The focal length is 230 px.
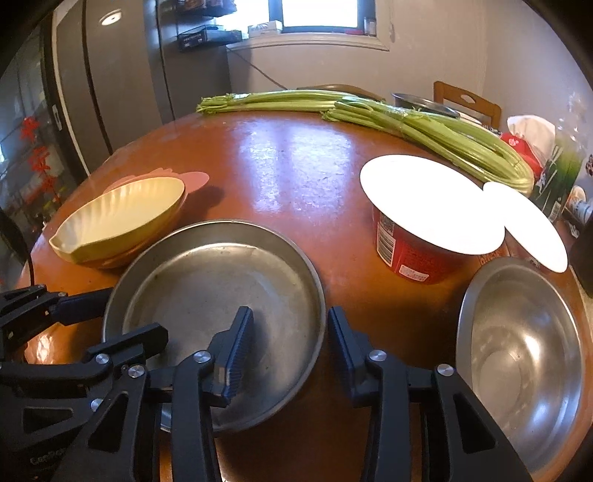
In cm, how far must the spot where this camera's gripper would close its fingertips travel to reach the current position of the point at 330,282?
3.6

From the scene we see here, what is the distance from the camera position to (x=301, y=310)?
13.0 centimetres

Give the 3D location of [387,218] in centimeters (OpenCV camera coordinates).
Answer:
(5.0, -1.8, 11.2)

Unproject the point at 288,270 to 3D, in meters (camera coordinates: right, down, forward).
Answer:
(-0.003, 0.011, 0.149)

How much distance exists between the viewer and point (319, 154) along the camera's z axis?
0.923 ft

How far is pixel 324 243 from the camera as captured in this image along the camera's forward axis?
0.173m

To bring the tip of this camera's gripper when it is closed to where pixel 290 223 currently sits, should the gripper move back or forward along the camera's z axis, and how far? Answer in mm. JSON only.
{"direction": "forward", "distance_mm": 59}

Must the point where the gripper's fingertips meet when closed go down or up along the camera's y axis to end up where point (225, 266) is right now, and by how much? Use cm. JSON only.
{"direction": "up", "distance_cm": 2.8}

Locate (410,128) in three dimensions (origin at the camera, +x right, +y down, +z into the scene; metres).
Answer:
(0.195, -0.208, 0.301)

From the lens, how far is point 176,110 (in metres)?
0.771

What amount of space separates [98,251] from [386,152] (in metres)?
0.356

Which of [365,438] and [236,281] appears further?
[236,281]

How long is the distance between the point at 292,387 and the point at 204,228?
0.407 ft

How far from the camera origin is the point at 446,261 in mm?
112

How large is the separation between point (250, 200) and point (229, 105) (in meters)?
0.437

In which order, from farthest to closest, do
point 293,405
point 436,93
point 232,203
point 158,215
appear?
1. point 436,93
2. point 232,203
3. point 158,215
4. point 293,405

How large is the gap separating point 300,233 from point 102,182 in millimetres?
386

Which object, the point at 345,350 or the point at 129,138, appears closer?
the point at 345,350

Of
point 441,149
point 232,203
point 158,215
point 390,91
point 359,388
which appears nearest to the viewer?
point 359,388

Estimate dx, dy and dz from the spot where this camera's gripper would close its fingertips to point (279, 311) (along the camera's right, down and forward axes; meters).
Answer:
(-0.009, -0.002, 0.005)

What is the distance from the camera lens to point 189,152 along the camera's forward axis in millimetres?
317

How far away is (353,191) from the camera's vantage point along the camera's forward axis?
219 millimetres

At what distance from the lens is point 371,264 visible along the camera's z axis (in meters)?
0.158

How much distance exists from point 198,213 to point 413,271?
0.189 metres

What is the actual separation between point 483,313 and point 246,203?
0.688 feet

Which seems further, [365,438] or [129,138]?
[129,138]

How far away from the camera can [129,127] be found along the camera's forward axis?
0.739m
